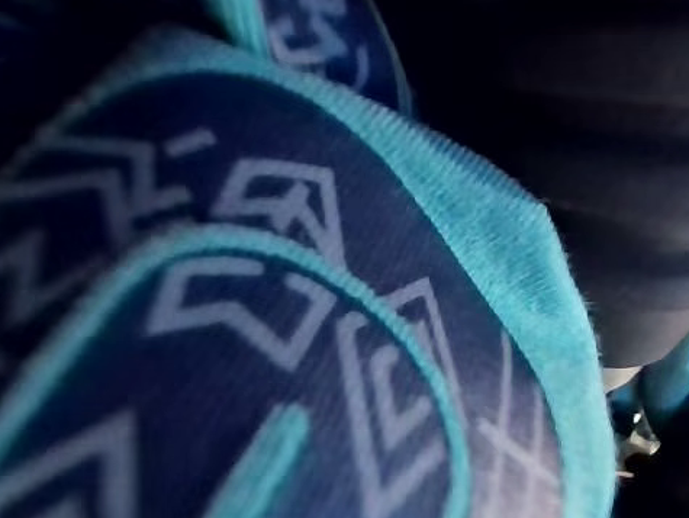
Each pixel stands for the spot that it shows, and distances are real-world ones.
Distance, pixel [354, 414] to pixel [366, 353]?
0.3 inches

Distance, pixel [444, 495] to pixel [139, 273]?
2.1 inches

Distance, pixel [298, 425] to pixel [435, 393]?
0.9 inches

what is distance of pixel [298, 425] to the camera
2.2 inches

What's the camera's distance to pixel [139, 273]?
2.3 inches

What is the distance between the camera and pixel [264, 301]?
2.4 inches

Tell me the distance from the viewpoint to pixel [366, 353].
2.5 inches

